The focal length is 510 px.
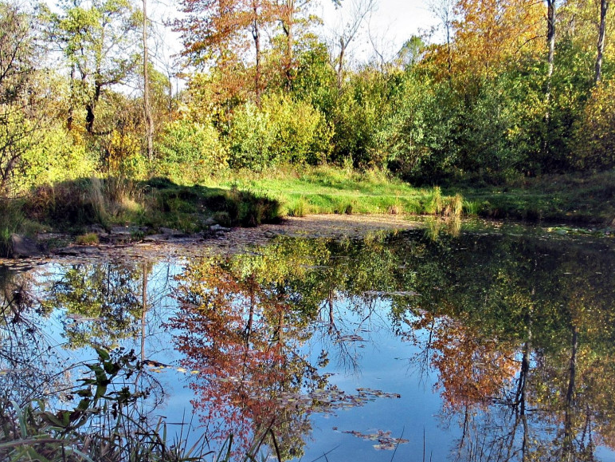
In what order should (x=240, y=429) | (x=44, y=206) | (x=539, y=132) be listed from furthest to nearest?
(x=539, y=132) > (x=44, y=206) > (x=240, y=429)

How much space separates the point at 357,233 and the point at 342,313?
650 centimetres

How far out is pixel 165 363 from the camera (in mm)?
4379

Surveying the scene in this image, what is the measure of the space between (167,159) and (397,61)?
19.5 metres

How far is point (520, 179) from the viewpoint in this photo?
63.0ft

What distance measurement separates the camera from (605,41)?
2214 cm

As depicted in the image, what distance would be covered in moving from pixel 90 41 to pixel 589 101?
22.7 metres

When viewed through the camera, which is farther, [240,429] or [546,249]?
[546,249]

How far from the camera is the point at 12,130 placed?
366 inches

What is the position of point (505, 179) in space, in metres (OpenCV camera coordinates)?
(7.51, -1.98, 19.59)

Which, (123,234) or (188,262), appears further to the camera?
(123,234)

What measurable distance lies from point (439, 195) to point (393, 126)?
4510 mm

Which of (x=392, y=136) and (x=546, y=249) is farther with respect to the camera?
(x=392, y=136)

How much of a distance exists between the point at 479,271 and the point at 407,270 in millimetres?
1199

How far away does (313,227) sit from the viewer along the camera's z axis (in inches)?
522

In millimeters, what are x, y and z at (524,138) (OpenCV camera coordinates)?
(8265, -3536, 19609)

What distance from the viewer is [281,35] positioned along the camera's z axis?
24.1 m

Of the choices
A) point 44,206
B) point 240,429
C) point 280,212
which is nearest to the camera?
point 240,429

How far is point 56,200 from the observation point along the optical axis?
32.6 feet

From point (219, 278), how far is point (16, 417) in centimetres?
477

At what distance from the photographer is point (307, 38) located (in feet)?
82.3

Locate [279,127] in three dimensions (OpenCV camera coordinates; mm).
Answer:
(-1163, -4255, 20823)

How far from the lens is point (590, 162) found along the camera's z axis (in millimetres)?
18094
